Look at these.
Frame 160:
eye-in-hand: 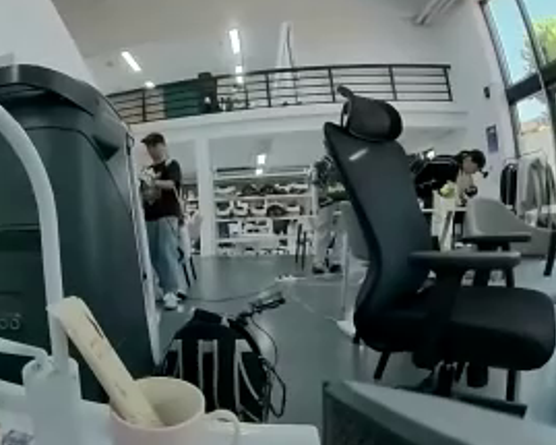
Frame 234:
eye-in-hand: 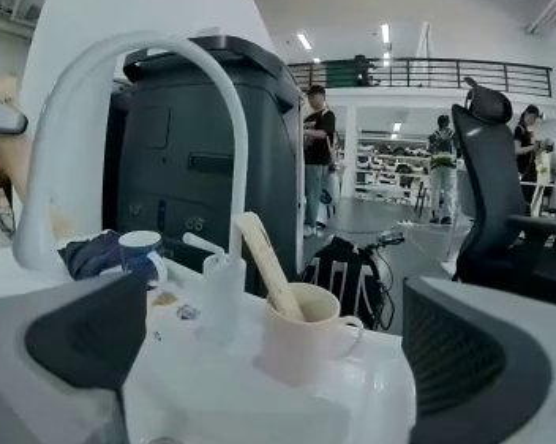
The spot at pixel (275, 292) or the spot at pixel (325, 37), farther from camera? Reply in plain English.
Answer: Between the spot at pixel (275, 292) and the spot at pixel (325, 37), the object deeper in the scene is the spot at pixel (325, 37).
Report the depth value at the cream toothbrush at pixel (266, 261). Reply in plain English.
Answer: The camera is separated from the cream toothbrush at pixel (266, 261) by 27.1 centimetres.
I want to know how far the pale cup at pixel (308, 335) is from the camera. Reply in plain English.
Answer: The depth of the pale cup at pixel (308, 335) is 24.7 centimetres.
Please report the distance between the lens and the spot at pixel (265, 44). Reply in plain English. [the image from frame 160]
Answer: The range from the camera to the spot at pixel (265, 44) is 547.5 centimetres.
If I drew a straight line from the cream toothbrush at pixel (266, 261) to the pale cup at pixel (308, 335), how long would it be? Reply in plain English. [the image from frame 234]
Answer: The distance of the cream toothbrush at pixel (266, 261) from the pale cup at pixel (308, 335) is about 9.0 centimetres.
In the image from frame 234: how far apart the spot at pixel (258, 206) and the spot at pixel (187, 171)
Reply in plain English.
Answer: Taking depth into account, the spot at pixel (258, 206) and the spot at pixel (187, 171) are 20.3 centimetres apart.
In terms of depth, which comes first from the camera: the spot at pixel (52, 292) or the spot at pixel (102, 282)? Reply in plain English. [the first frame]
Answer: The spot at pixel (52, 292) and the spot at pixel (102, 282) differ in depth, and the closer of them is the spot at pixel (52, 292).
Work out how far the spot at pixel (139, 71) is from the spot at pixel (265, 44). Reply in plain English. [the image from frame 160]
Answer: Between the spot at pixel (139, 71) and the spot at pixel (265, 44), the distance is 246.6 centimetres.
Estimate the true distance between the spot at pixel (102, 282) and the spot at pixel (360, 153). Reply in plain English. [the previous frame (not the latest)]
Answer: The Euclidean distance from the spot at pixel (102, 282) to the spot at pixel (360, 153) measures 83.3 centimetres.
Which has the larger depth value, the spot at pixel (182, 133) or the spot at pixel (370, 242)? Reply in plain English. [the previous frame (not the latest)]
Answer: Between the spot at pixel (182, 133) and the spot at pixel (370, 242), the more distant from the lens is the spot at pixel (182, 133).
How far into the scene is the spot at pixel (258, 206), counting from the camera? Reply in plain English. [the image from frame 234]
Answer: Measured from the camera, the spot at pixel (258, 206) is 59.8 centimetres away.
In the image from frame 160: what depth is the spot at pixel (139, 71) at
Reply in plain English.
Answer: The picture puts the spot at pixel (139, 71) at a depth of 536.9 centimetres.
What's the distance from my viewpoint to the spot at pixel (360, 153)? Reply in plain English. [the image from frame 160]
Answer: The spot at pixel (360, 153) lies at roughly 101.5 centimetres from the camera.
